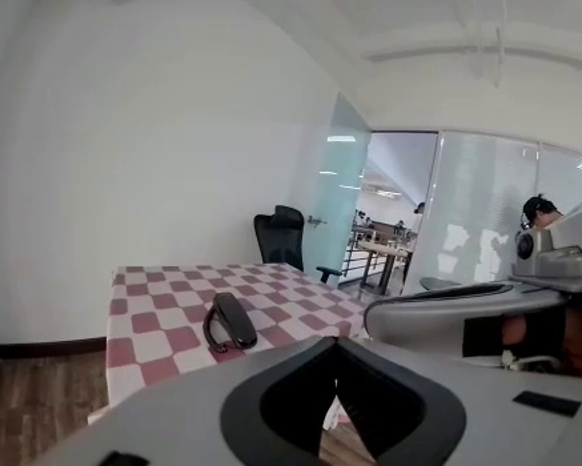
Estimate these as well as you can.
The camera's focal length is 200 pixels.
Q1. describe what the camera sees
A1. A wide-angle view of an office with a black phone handset on a red-and-white checkered table, a black chair behind it, an open glass door, and a person partly hidden behind robot hardware on the right.

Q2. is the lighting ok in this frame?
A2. Yes, the room is brightly lit and easy to make out.

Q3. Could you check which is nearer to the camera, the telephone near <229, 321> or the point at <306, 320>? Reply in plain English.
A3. The telephone near <229, 321> is nearer.

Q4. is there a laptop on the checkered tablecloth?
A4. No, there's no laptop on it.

